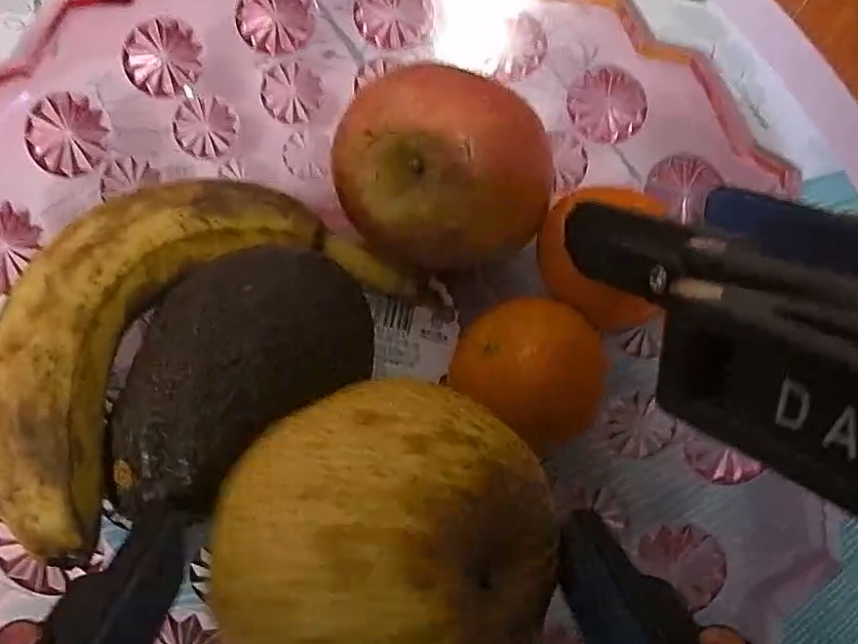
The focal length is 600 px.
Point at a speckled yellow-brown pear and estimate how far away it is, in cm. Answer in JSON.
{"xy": [382, 559], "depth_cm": 7.3}
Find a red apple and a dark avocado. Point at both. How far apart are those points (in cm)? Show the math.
Red apple: at (445, 165), depth ≈ 15.5 cm
Dark avocado: at (241, 384), depth ≈ 12.9 cm
Offset across the image ≈ 7.6 cm
Depth offset = 15.5 - 12.9 = 2.6 cm
Total distance = √(offset across the image² + depth offset²) = √(7.6² + 2.6²) = 8.0 cm
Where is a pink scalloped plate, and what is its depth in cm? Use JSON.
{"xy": [191, 60], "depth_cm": 18.3}
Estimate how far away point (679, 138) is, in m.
0.18
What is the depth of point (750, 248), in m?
0.09
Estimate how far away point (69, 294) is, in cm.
12.9
